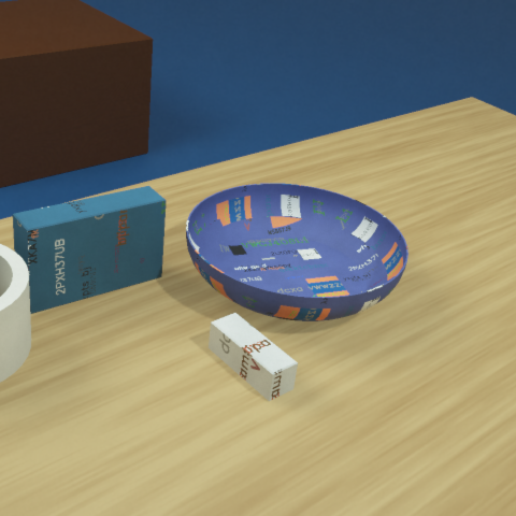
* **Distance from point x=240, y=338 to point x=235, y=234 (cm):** 14
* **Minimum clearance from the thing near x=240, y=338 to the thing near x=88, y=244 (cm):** 8
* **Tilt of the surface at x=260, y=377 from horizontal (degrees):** 90
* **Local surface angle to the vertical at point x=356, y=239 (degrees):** 46
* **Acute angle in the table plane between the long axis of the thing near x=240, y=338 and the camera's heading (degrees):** 44
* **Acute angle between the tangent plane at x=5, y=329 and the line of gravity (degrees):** 0
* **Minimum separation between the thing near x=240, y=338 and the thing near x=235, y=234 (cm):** 1
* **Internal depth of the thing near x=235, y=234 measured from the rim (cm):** 3
